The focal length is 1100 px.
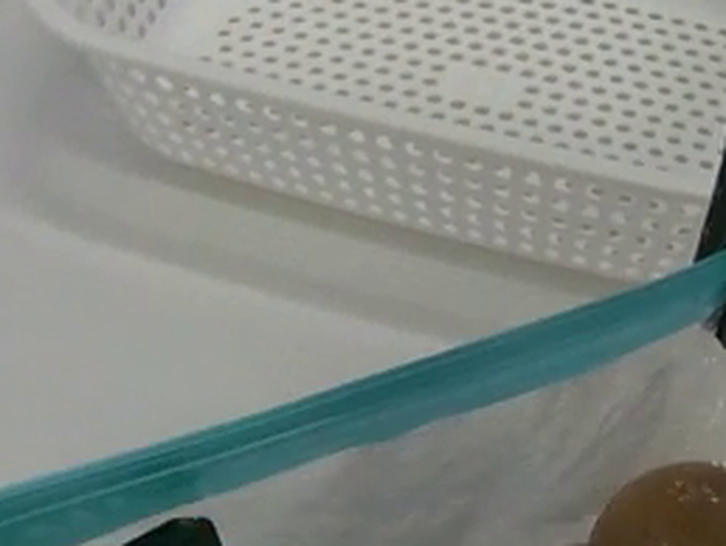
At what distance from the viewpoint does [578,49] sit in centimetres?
54.6

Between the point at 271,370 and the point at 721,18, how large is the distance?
11.68 inches

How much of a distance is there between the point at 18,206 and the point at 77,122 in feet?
0.180

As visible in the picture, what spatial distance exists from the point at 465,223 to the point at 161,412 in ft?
0.457

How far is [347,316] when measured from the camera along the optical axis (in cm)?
45.5

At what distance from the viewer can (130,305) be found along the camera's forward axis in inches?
18.43

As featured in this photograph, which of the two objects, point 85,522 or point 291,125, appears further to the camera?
point 291,125

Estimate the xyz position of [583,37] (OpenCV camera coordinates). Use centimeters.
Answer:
(11.0, -11.6, 55.2)

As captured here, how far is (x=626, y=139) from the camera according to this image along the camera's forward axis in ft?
1.654

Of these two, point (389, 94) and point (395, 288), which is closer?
point (395, 288)

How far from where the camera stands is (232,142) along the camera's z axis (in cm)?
46.8

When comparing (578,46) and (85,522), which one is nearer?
(85,522)

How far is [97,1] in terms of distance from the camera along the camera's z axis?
51.7 centimetres

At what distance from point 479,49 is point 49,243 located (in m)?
0.221

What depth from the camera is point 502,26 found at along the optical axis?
1.841 ft

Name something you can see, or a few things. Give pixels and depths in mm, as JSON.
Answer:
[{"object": "white perforated basket", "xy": [400, 37], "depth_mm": 561}]

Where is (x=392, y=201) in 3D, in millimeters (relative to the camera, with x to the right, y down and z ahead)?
(13, -28, 453)

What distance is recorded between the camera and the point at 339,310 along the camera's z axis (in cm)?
45.7
